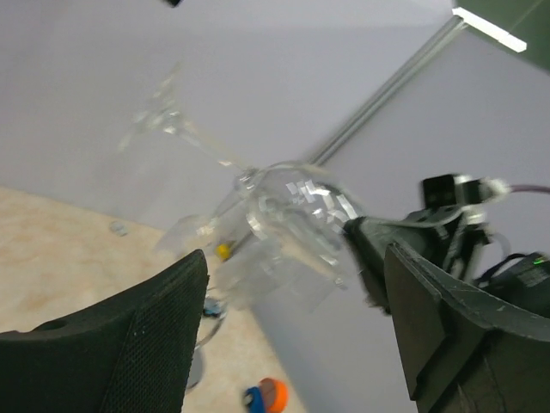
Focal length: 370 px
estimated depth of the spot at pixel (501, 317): 2.9 in
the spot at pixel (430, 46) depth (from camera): 38.5 in
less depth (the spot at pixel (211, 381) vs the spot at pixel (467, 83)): the spot at pixel (211, 381)
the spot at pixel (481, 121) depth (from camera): 34.5 in
